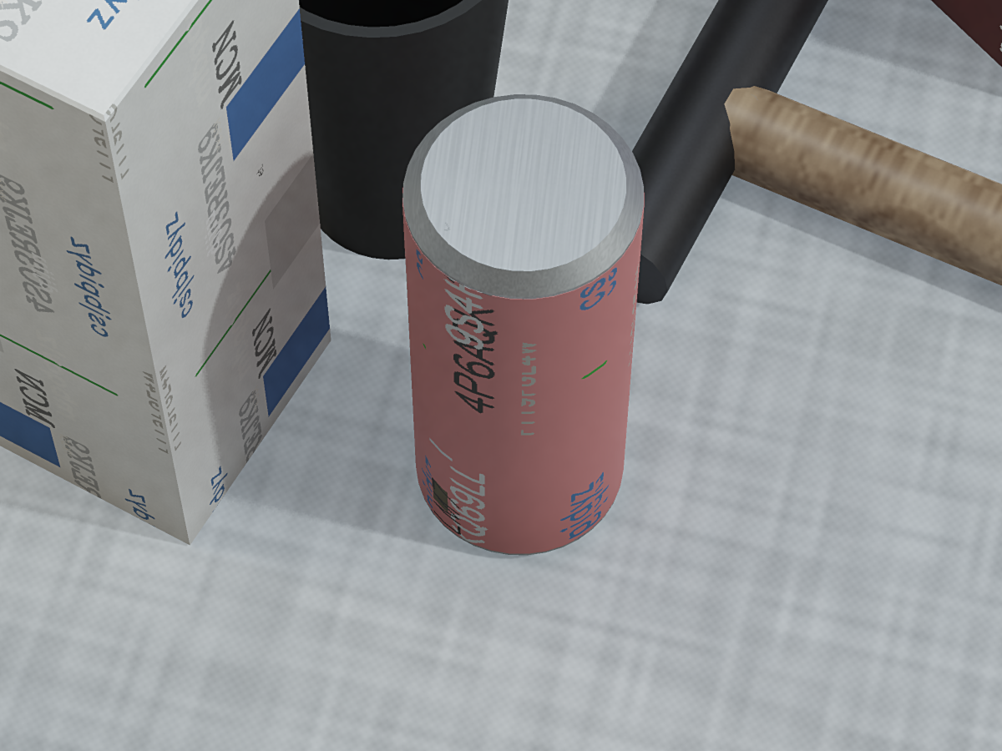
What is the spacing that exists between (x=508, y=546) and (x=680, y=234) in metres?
0.10

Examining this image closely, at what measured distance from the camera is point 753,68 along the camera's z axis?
80.7 centimetres

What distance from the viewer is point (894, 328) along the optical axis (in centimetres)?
79.6

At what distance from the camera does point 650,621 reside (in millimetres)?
754

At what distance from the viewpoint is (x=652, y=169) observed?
789mm

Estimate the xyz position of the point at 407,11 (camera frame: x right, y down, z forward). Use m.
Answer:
(-0.024, -0.095, 0.789)

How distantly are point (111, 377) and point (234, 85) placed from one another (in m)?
0.09

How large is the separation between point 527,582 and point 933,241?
0.463 ft

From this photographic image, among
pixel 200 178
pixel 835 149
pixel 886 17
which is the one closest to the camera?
pixel 200 178

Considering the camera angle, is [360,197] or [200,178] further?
[360,197]

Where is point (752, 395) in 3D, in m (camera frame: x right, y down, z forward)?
(0.066, 0.005, 0.786)

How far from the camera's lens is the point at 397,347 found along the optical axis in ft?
2.60

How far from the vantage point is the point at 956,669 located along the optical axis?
74.8 cm

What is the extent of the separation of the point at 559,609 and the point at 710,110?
0.14 meters

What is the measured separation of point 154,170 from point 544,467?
136 mm

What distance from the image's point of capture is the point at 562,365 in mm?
678

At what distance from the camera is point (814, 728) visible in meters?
0.74

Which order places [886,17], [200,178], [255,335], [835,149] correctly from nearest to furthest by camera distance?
[200,178] < [255,335] < [835,149] < [886,17]

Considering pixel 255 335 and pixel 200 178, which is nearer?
pixel 200 178

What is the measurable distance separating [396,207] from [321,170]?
22 mm

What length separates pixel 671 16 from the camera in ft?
2.78

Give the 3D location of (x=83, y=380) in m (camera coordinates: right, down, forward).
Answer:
(-0.099, 0.001, 0.713)

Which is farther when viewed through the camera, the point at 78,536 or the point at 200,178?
the point at 78,536
